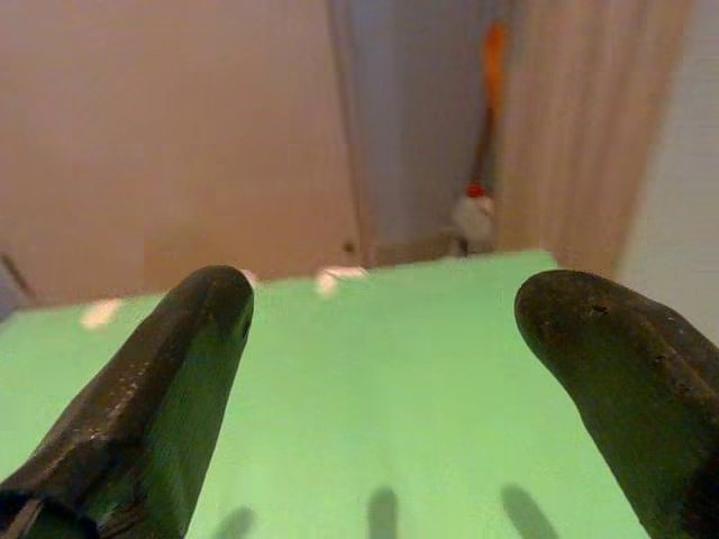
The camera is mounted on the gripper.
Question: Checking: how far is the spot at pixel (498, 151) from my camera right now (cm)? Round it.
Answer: 84

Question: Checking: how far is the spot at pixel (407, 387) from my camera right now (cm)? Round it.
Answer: 33

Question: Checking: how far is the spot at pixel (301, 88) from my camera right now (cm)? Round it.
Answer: 93

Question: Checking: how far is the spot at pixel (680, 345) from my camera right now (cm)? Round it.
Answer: 7

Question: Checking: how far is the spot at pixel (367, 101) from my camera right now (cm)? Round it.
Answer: 96

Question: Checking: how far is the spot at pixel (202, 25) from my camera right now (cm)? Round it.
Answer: 85

